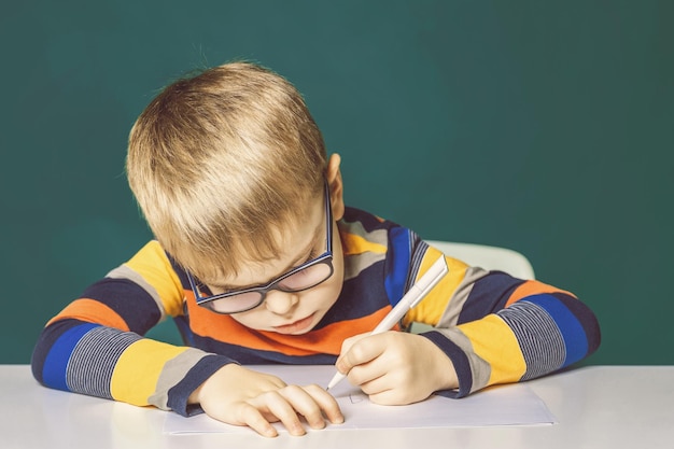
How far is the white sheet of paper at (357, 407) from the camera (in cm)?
88.7
